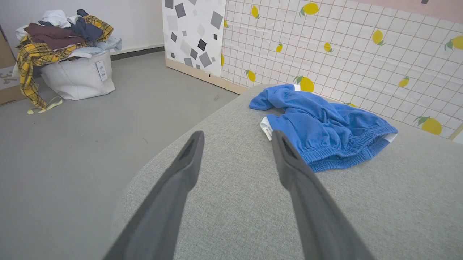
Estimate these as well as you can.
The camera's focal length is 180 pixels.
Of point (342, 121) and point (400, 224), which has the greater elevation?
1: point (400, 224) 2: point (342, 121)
2

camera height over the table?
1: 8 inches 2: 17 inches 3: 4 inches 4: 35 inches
1

